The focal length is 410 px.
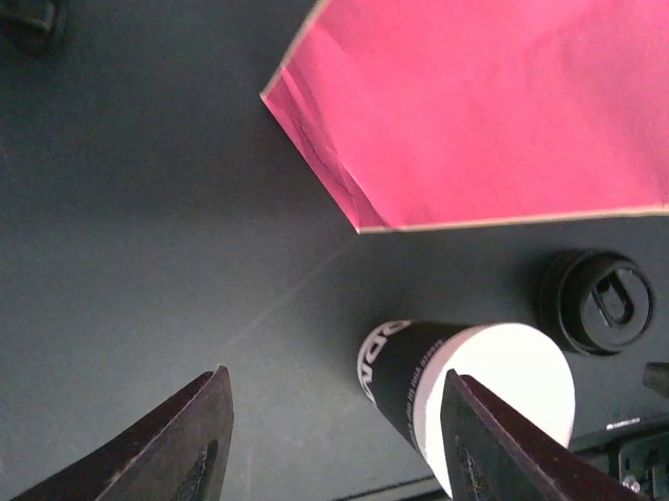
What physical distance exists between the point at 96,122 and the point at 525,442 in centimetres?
26.1

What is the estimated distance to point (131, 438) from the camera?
2.40 inches

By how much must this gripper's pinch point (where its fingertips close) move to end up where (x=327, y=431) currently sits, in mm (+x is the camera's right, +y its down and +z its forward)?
(-6, 88, 181)

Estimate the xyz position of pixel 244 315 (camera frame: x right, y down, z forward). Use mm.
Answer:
(-58, 40, 260)

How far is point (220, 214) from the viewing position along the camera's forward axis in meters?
0.256

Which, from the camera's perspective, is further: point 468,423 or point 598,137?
point 598,137

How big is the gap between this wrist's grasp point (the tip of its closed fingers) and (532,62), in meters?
0.104

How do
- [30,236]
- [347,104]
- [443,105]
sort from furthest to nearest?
[30,236], [347,104], [443,105]

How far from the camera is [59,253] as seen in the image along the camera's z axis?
0.226 m

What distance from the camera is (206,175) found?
25.4 cm

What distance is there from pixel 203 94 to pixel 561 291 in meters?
0.300

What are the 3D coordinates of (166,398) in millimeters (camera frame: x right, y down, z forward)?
(-101, 87, 243)

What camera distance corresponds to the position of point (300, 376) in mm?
271

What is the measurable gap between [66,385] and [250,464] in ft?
0.388

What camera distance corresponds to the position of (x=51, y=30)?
22.1 cm

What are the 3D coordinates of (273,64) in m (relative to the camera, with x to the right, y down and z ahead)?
(-0.041, -0.125, 0.270)

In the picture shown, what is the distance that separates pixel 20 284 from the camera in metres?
0.219

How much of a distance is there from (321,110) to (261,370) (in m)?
0.163

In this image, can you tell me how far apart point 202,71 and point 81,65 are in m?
0.067

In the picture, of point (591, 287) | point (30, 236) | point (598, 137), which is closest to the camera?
point (598, 137)

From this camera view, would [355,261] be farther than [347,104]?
Yes

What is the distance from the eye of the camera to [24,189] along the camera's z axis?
0.221 meters

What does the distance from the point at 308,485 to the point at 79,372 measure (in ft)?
0.525

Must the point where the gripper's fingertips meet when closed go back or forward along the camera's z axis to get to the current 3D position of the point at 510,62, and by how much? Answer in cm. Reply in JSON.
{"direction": "forward", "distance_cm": 2.3}

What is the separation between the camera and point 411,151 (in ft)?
0.597

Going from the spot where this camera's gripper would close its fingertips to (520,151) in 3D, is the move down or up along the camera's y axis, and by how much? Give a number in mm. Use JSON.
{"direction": "up", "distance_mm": 67}
